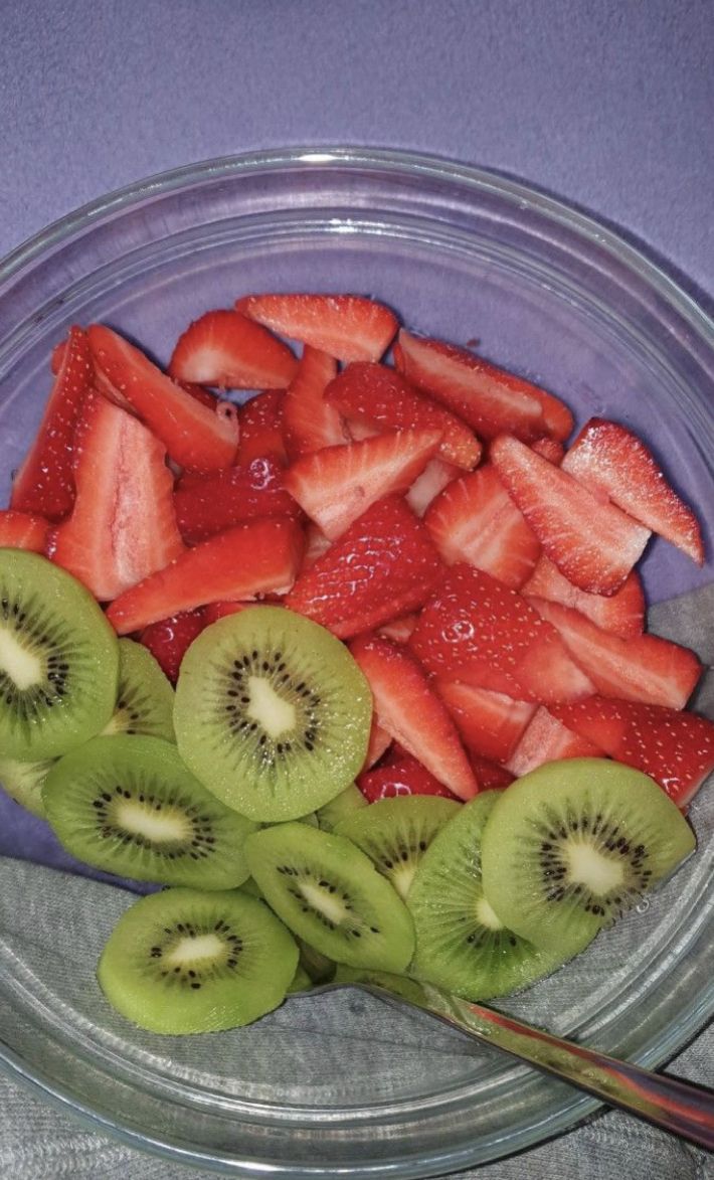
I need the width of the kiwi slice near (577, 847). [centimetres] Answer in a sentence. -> From the image, the width of the kiwi slice near (577, 847) is estimated at 4.4 cm.
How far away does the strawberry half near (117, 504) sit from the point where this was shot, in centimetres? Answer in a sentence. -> The strawberry half near (117, 504) has a depth from the camera of 39.8 cm.
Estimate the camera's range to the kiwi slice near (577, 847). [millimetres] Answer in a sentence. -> Measured from the camera, the kiwi slice near (577, 847) is 382 mm away.
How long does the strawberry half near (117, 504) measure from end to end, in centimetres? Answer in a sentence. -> Along its longest axis, the strawberry half near (117, 504) measures 4.2 cm.
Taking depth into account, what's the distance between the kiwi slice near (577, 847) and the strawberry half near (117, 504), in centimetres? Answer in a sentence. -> distance from the kiwi slice near (577, 847) to the strawberry half near (117, 504) is roughly 12.6 cm
